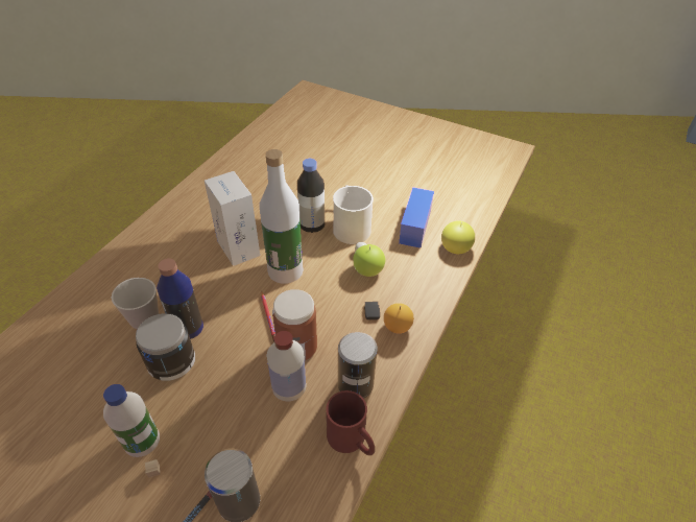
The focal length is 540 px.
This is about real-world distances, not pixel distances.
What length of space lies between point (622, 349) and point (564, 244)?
57.4cm

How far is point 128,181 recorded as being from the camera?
270.6 cm

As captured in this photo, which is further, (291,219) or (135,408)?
(291,219)

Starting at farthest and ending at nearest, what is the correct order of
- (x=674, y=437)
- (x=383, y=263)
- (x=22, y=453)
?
(x=674, y=437)
(x=383, y=263)
(x=22, y=453)

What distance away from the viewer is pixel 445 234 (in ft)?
3.94

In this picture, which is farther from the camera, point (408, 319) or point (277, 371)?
point (408, 319)

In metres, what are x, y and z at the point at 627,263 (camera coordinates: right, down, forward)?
(1.227, 0.012, 2.368)

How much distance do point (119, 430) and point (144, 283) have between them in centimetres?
32.9

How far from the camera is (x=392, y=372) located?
1.01m

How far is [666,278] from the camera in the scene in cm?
231.1

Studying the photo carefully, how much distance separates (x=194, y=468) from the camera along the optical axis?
87.7cm

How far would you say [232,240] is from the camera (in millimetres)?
1143

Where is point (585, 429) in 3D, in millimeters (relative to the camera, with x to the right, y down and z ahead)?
(807, 572, 1813)

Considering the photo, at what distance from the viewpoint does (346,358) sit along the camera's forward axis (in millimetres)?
885

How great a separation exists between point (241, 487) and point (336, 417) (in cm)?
23.0

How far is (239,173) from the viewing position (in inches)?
56.03

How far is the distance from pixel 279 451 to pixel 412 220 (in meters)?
0.58
